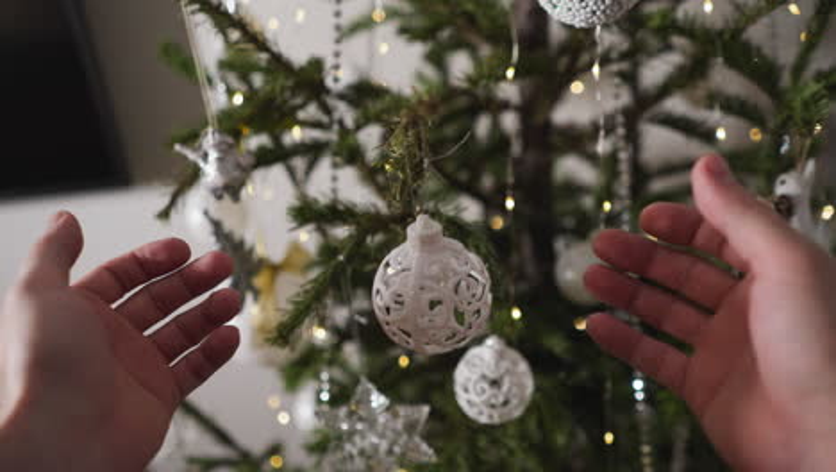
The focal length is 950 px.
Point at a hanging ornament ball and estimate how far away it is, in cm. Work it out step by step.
Position in the image: (431, 292)
Edges: (418, 217), (443, 351)
Size in pixels = sqrt((443 - 418)^2 + (351 - 217)^2) = 136 px
Physical size: about 8.3 cm
Depth = focal length * physical size / size in pixels = 950 * 8.3 / 136 = 58.0 cm
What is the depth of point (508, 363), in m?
0.689
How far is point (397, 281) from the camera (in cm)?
58.2
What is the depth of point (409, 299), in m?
0.578
